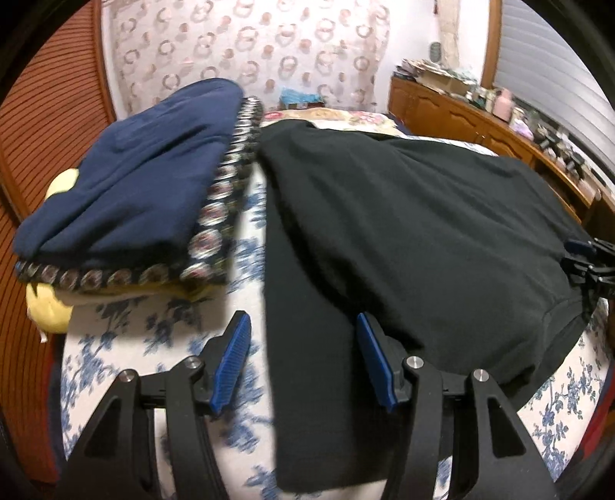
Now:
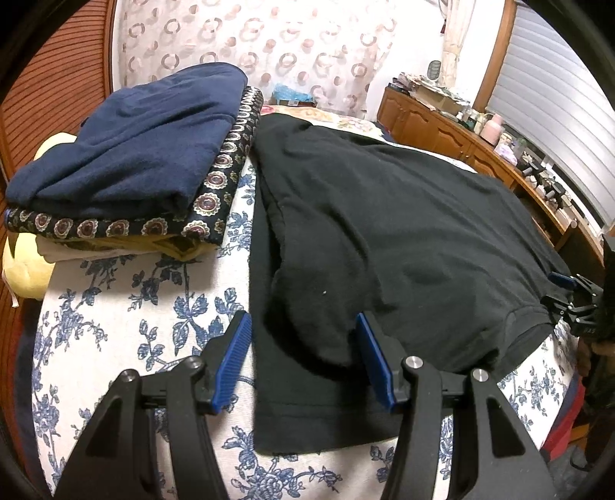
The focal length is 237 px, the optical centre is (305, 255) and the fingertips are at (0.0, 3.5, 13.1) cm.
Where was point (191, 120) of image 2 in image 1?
[184, 148]
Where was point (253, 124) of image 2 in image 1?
[253, 139]
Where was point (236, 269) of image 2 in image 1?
[250, 304]
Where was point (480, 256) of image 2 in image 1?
[511, 252]
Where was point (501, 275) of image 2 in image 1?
[535, 270]
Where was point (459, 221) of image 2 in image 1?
[485, 213]
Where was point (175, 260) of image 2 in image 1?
[184, 301]
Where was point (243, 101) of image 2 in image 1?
[239, 116]
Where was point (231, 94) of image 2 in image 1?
[225, 111]
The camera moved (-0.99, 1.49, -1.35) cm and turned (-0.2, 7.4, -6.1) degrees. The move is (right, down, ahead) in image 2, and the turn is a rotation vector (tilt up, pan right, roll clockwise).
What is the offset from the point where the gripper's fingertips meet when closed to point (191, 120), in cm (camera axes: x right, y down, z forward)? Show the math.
Same point in image 1: (184, 148)
Lens distortion: too large to triangulate
Estimated depth ≈ 13.7 cm
Right of the camera ≈ -8.3 cm
Down from the camera ≈ -9.8 cm
From the fingertips = (right, down, depth) − fingertips = (-8.3, -9.8, 13.7) − (0.0, 3.5, 13.1) = (-8.3, -13.3, 0.6) cm
Would the fingertips close on that exact spot? no
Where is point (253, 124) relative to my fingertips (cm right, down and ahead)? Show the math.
Same point in image 1: (253, 139)
Lens distortion: too large to triangulate
Estimated depth ≈ 19.6 cm
Right of the camera ≈ -5.0 cm
Down from the camera ≈ -12.4 cm
From the fingertips = (right, down, depth) − fingertips = (-5.0, -12.4, 19.6) − (0.0, 3.5, 13.1) = (-5.0, -15.9, 6.5) cm
Would the fingertips close on that exact spot? no
